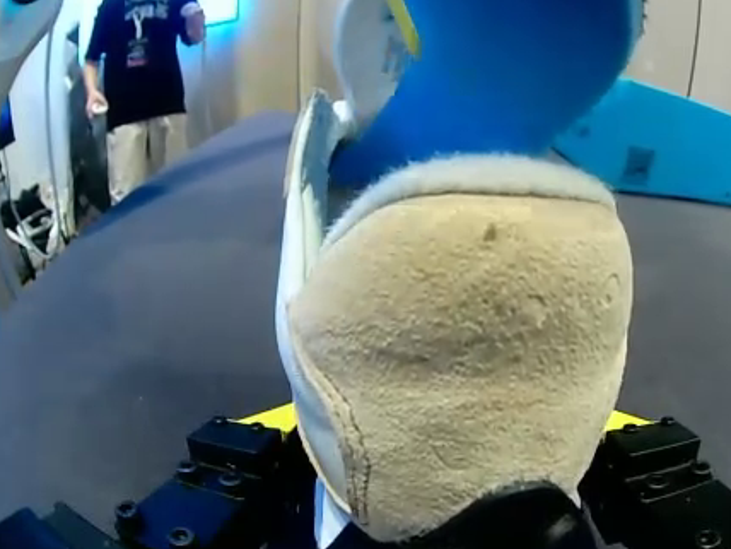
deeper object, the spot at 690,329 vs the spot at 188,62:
spot at 188,62
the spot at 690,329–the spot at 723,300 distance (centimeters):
6.8
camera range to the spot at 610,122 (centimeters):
32.8
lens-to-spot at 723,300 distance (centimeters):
17.1
